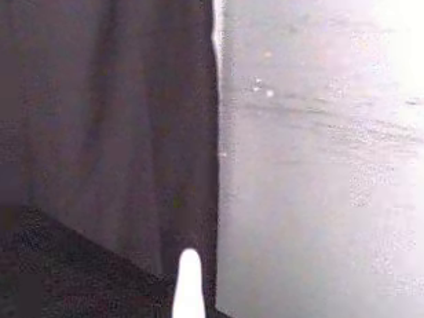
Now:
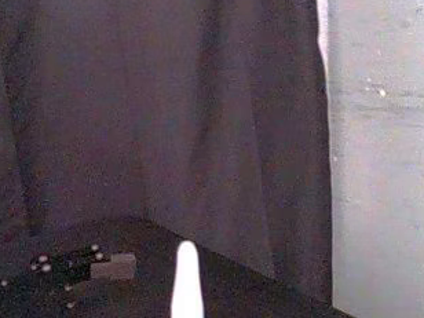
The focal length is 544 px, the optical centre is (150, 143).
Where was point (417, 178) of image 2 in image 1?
[296, 177]
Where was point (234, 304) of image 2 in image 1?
[108, 300]
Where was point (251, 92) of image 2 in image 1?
[145, 85]
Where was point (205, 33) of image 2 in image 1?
[102, 23]
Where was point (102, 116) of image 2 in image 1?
out of view
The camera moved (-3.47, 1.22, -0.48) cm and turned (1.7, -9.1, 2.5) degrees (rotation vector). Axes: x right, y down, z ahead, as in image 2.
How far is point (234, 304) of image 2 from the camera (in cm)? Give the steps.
Match in image 1: (108, 300)
Lens distortion: small
With the camera's turn undone = (108, 300) rotated by (-1.7, 9.1, -2.5) degrees = (202, 318)
Shift in x = 202 - 234 = -32 px
Pixels from centre = 202 - 150 = 52 px
Depth = (focal length × move right - pixels from centre × move ahead) / shift = (544 × (-3.47) - 52 × (-0.48)) / (-32) = (-1887.68 - (-24.96)) / (-32) = -1862.72 / (-32) = 58.2 cm
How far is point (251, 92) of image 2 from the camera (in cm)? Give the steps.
Match in image 1: (145, 85)
Lens distortion: small
With the camera's turn undone = (145, 85) rotated by (-1.7, 9.1, -2.5) degrees = (230, 99)
Shift in x = 230 - 251 = -21 px
Pixels from centre = 230 - 150 = 80 px
Depth = (focal length × move right - pixels from centre × move ahead) / shift = (544 × (-3.47) - 80 × (-0.48)) / (-21) = (-1887.68 - (-38.4)) / (-21) = -1849.28 / (-21) = 88.1 cm
